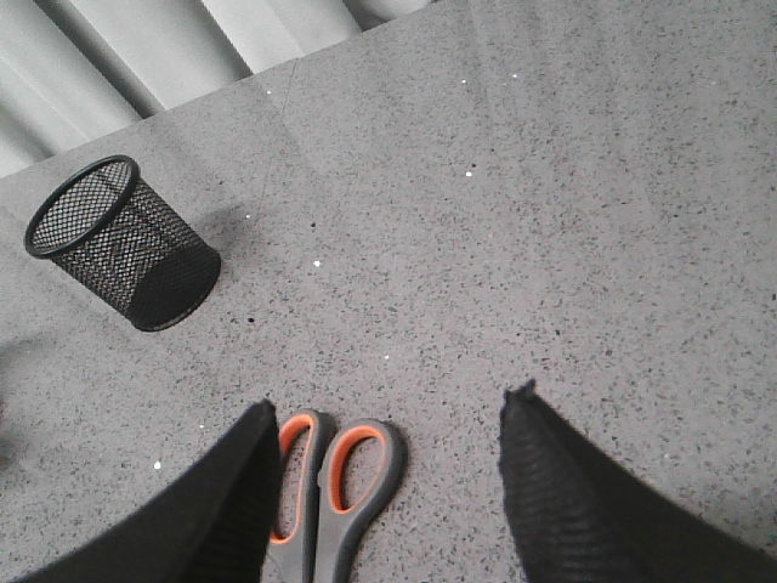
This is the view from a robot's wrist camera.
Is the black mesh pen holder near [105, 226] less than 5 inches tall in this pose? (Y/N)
Y.
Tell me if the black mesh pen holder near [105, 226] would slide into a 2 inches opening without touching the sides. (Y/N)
N.
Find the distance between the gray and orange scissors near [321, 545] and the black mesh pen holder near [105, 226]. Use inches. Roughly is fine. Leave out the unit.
9
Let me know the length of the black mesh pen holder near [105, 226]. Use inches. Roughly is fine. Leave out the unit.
5
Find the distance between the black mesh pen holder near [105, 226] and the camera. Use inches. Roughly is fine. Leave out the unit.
15
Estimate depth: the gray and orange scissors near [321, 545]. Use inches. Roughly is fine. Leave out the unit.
11
